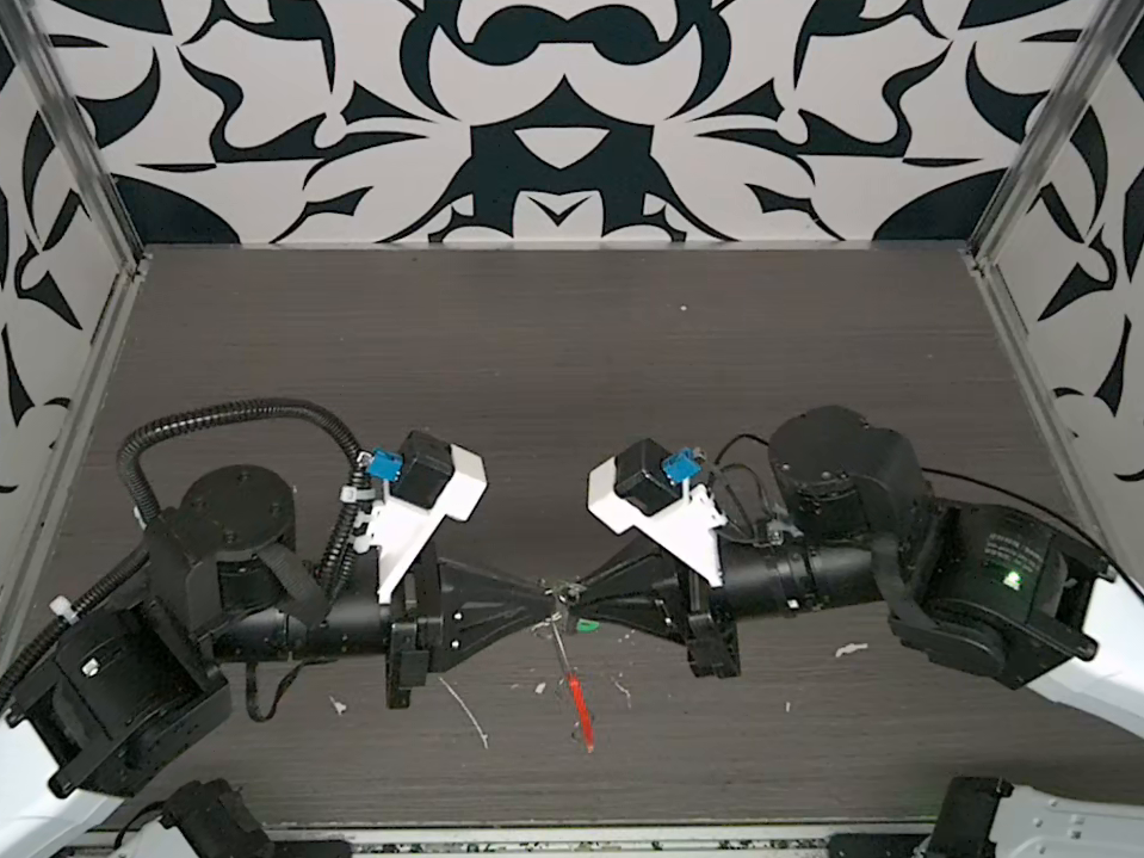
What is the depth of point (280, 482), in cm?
47.7
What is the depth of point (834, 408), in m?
0.49
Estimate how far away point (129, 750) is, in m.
0.45
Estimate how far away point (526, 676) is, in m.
0.87
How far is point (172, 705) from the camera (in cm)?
45.7
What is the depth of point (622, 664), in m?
0.88
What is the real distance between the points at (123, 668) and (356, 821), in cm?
41.5
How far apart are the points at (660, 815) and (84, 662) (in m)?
0.54
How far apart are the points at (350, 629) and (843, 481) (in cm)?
28.0
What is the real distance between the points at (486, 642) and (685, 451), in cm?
17.3
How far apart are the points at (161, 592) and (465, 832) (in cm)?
44.7
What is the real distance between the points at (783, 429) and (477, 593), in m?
0.20
